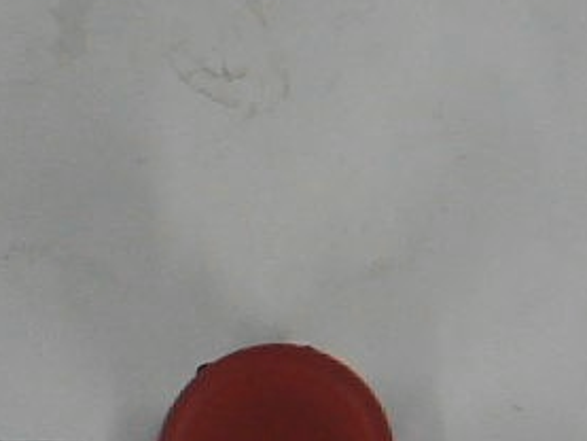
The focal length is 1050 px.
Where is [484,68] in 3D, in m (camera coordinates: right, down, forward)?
(0.046, -0.036, 0.248)

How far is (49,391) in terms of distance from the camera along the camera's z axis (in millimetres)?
230

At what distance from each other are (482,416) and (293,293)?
0.051 meters

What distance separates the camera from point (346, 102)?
246mm

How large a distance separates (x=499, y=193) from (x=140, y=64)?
8.9 centimetres

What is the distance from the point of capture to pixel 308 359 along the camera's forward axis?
0.575 ft

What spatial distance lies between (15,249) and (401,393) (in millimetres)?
91

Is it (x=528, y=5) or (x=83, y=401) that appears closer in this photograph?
(x=83, y=401)

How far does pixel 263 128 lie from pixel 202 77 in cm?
1.9

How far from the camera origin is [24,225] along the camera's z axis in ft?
0.779

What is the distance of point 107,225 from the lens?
239mm

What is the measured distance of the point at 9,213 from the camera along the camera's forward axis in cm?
23.8

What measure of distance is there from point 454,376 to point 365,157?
0.179 feet

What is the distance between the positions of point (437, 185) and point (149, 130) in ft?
0.223

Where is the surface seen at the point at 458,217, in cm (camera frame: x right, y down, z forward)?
(3.9, -0.1, 24.2)

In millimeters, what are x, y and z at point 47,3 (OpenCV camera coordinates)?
(-57, -51, 250)

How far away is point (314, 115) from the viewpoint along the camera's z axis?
0.246m

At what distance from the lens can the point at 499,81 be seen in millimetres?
247

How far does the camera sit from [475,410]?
0.760 feet
